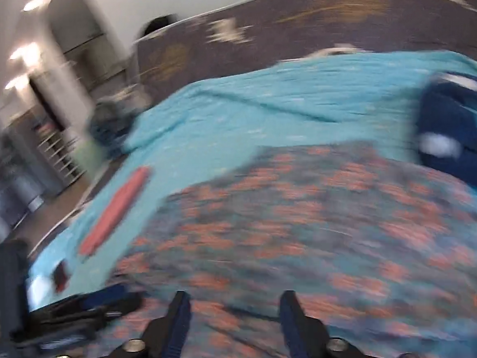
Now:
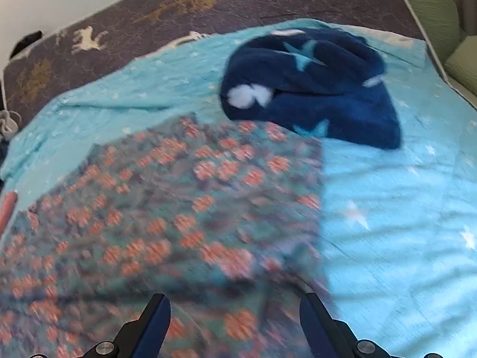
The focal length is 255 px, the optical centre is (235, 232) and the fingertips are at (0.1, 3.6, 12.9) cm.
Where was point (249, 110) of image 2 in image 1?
[442, 160]
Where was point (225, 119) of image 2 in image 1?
[415, 161]
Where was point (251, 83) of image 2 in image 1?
[447, 134]
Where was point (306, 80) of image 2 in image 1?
out of view
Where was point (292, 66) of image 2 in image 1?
[476, 126]
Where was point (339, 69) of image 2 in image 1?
out of view
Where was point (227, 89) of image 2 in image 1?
[421, 132]
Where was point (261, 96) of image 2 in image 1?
[455, 150]
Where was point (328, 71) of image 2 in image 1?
out of view
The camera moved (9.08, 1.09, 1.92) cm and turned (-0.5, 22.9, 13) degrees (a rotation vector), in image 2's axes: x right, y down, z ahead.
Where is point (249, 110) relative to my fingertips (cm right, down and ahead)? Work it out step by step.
Same point in image 1: (442, 160)
Lens distortion: too large to triangulate
Estimated depth ~ 25.2 cm
Right of the camera ~ 1.5 cm
Down from the camera ~ -13.3 cm
Offset = (right, down, depth) - fingertips = (1.5, -13.3, 25.2) - (0.1, 3.6, 12.9) = (1.4, -16.9, 12.3) cm
Between the fingers? no
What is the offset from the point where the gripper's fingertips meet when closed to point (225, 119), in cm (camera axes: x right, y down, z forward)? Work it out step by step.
Same point in image 1: (415, 161)
Lens distortion: too large to triangulate
Estimated depth ~ 27.9 cm
Right of the camera ~ -1.1 cm
Down from the camera ~ -13.3 cm
Offset = (right, down, depth) - fingertips = (-1.1, -13.3, 27.9) - (0.1, 3.6, 12.9) = (-1.2, -16.9, 15.0) cm
Between the fingers? no
